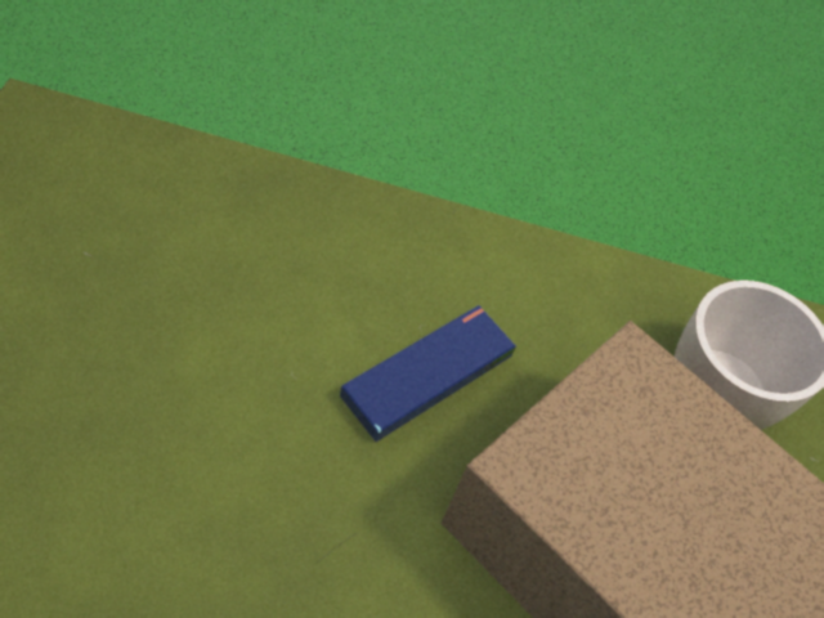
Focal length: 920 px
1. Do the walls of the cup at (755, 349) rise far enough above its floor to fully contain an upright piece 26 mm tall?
yes
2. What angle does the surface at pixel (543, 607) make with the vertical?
~0 deg
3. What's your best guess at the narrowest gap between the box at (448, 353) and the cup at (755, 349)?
~79 mm
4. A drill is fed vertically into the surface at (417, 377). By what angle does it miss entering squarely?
~0 deg
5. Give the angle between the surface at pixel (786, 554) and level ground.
~0 deg
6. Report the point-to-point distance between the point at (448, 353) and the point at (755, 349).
~161 mm
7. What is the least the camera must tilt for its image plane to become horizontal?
~35 deg
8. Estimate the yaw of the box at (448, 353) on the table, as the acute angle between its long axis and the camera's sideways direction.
~38 deg
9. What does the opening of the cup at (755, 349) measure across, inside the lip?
~59 mm
